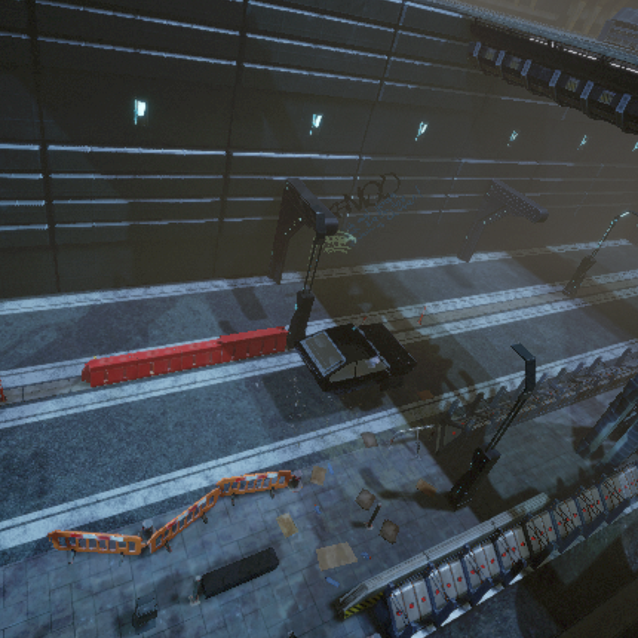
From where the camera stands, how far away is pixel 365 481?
14.9 meters

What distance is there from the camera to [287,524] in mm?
13305

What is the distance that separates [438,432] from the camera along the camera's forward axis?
17.0m

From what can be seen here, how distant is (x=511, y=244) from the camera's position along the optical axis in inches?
1177

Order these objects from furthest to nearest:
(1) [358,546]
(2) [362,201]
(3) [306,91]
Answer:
(2) [362,201] → (3) [306,91] → (1) [358,546]

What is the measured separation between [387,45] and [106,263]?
13641mm

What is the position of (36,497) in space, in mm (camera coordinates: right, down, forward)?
(-7103, 4430, 12411)

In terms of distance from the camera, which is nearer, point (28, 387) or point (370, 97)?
point (28, 387)

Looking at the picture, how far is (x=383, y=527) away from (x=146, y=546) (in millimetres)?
6261

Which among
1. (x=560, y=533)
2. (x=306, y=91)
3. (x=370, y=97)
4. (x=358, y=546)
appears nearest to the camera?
(x=358, y=546)

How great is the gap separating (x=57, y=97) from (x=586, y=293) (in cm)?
2786

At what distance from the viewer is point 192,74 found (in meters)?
14.8

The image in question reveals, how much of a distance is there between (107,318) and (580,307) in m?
23.9

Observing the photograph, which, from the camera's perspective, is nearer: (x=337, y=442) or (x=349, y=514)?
(x=349, y=514)

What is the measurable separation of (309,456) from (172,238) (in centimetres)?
982

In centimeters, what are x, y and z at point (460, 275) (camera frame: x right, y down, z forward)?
(784, -251, 2613)

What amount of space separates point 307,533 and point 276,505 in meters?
1.12

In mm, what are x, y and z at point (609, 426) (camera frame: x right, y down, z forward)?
(9780, 3549, 16403)

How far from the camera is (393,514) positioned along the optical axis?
14263mm

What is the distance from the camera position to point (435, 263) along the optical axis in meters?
26.6

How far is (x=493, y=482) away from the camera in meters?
15.9

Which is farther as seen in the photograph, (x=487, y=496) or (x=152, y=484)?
(x=487, y=496)

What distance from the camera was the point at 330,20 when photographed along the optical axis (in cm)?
1561
